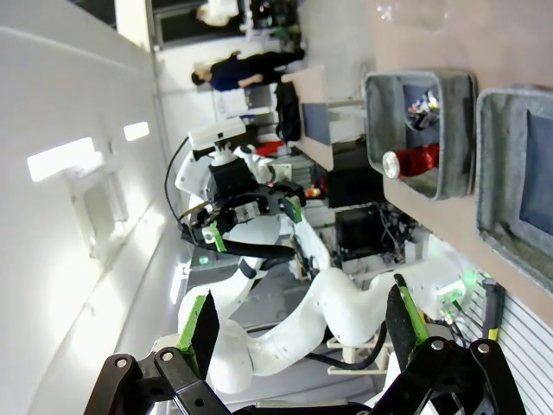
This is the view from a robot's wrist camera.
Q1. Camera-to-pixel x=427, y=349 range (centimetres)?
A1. 9

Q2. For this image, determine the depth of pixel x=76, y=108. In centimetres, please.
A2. 235

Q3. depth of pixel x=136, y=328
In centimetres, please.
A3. 288

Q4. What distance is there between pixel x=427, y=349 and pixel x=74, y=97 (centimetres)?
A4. 312

